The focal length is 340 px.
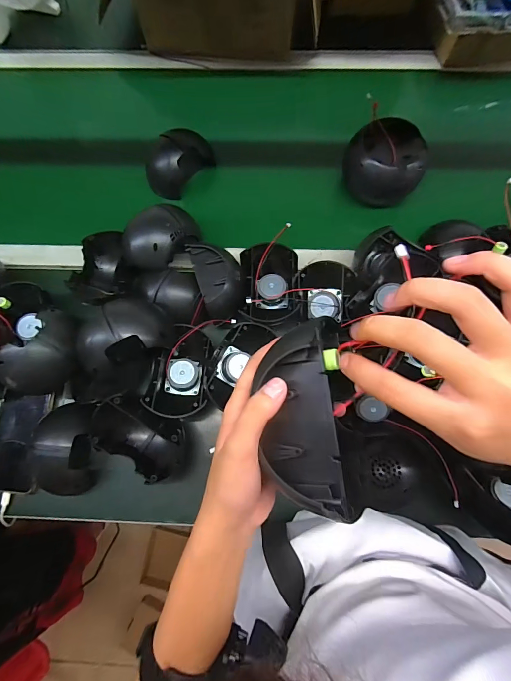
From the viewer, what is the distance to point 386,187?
0.547m

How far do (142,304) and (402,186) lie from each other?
448 millimetres

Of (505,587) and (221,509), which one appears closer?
(221,509)

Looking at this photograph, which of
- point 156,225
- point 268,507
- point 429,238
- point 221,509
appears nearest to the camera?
point 221,509

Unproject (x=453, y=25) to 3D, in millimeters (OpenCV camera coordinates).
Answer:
(345, -549, 592)

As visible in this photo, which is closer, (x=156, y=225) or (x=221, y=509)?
(x=221, y=509)

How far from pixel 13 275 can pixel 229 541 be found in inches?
21.53

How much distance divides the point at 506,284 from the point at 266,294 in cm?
37.4

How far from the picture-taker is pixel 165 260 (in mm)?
514

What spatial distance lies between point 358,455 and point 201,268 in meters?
0.358

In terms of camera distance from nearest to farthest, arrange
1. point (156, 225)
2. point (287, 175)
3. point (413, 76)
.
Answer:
point (156, 225) → point (287, 175) → point (413, 76)

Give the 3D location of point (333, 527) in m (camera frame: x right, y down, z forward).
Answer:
(0.082, 0.195, 0.355)

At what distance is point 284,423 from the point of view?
230 millimetres

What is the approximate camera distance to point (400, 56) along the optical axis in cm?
68.7

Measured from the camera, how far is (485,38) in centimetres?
62.2

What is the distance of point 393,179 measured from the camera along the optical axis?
0.535 m

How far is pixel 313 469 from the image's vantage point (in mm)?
220

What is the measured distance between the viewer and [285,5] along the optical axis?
0.605 metres

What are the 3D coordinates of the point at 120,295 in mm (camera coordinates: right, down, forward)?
(-199, -67, 502)

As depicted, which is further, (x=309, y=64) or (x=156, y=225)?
(x=309, y=64)

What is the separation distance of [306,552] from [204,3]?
0.880 meters

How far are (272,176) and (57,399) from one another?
0.553 m

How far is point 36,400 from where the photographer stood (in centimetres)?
53.6
